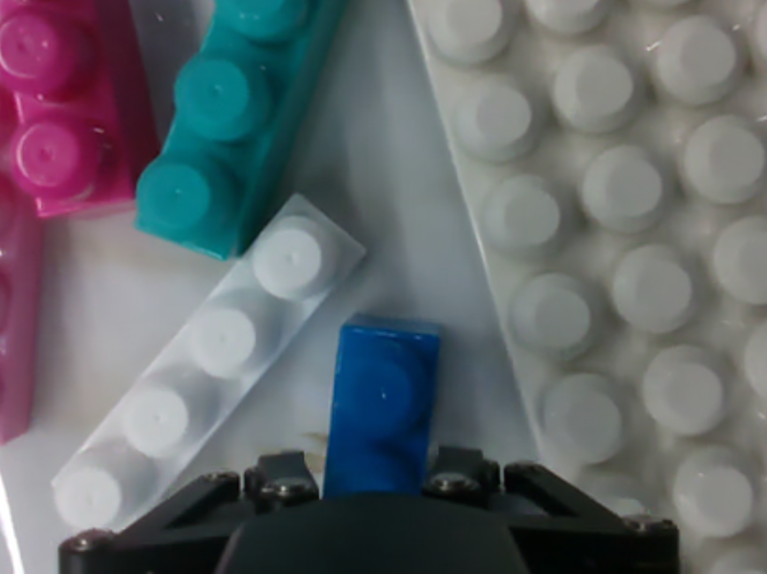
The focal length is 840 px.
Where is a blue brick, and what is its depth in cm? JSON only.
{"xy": [385, 384], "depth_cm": 24.0}
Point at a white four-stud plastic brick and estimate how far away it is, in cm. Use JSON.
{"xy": [111, 483], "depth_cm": 26.3}
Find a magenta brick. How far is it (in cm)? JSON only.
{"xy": [66, 60], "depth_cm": 24.5}
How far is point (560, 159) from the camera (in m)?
0.262
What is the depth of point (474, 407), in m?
0.295
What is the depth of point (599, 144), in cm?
26.2
